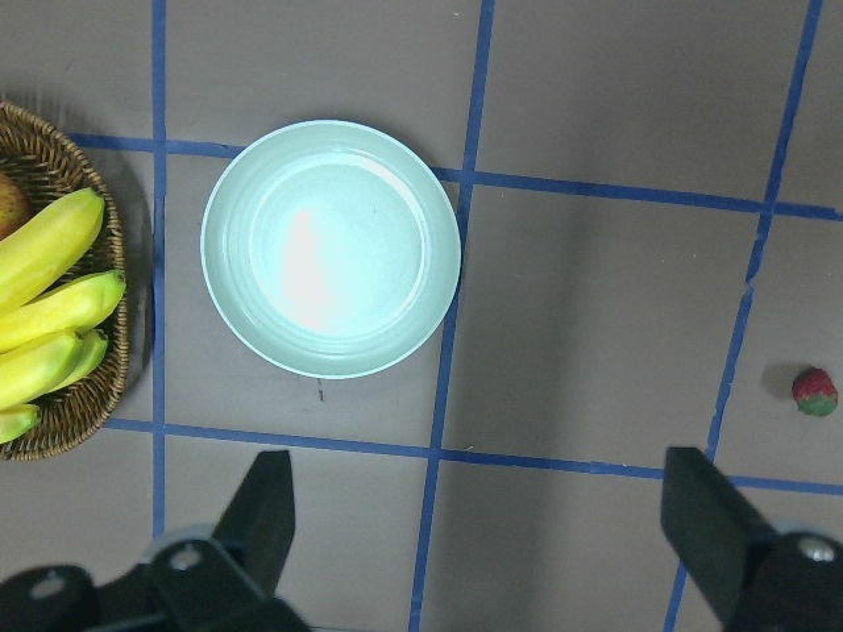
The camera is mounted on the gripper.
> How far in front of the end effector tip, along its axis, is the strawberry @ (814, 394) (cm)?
32.9
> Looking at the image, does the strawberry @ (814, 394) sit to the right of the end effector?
yep
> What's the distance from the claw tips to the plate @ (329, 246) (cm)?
34.4
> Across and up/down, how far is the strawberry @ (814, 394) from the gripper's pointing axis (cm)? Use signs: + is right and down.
28.9, 9.4
